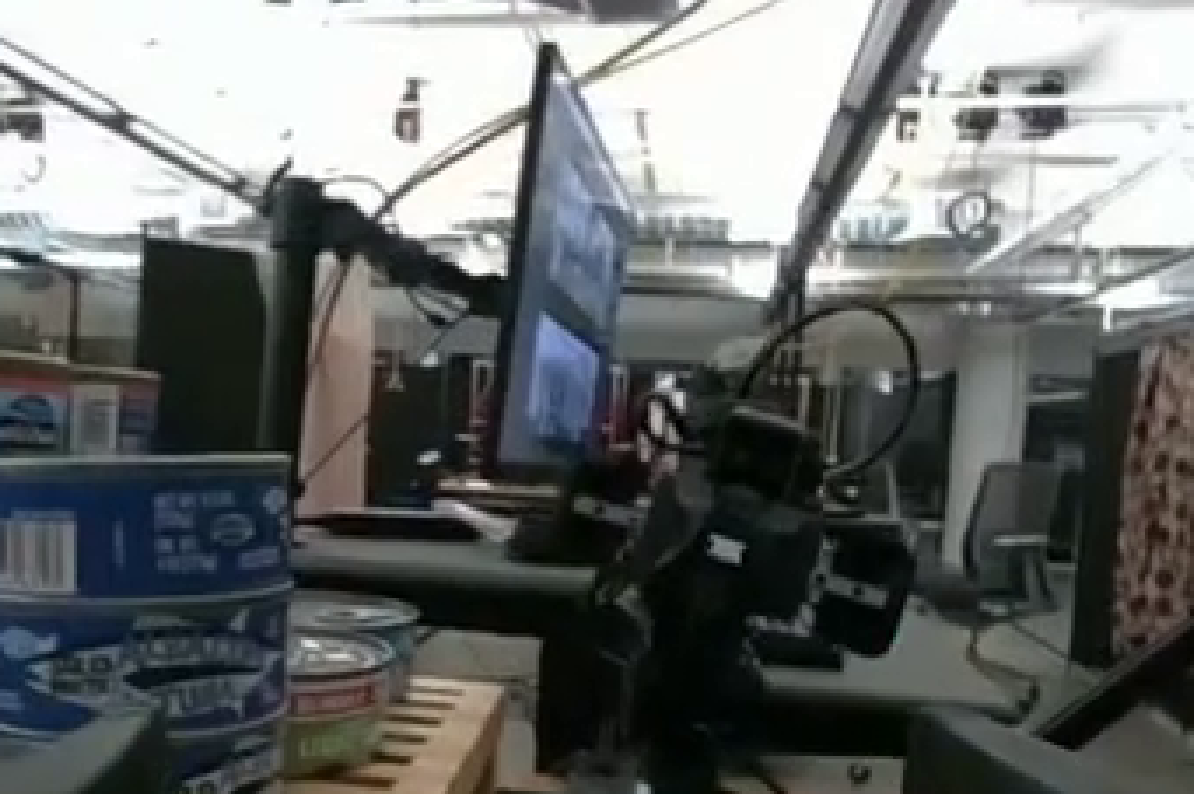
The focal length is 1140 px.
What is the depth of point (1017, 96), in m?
4.875
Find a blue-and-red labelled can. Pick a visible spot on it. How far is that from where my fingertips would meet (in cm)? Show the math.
Where the fingertips would meet: at (545, 755), depth ≈ 11.0 cm
Blue-and-red labelled can: at (155, 526), depth ≈ 25.6 cm
Ahead = object depth − fingertip depth = 25.6 − 11.0 = 14.6 cm
Right of the fingertips ≈ -7.4 cm
Down from the fingertips ≈ -2.6 cm
Distance = √(ahead² + right² + down²) = √(14.6² + (-7.4)² + (-2.6)²) = 16.6 cm
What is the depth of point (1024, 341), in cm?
525.0
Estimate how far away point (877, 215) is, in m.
5.074
